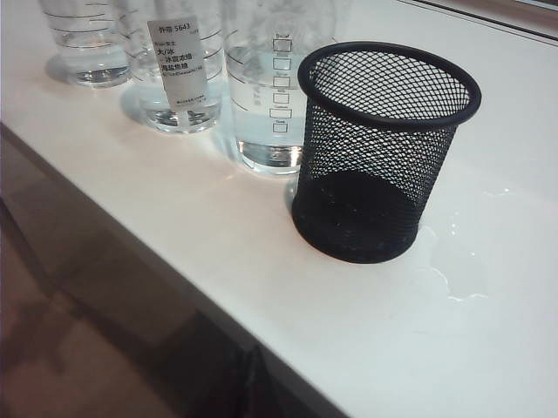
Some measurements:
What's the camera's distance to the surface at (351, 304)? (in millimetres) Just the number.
217
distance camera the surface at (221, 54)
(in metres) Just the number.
0.306
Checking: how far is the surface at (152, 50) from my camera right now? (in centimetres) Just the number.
27.7
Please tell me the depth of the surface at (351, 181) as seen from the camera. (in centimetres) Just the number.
21.0
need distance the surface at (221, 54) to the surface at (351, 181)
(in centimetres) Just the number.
16.5
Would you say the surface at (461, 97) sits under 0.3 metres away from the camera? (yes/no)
yes
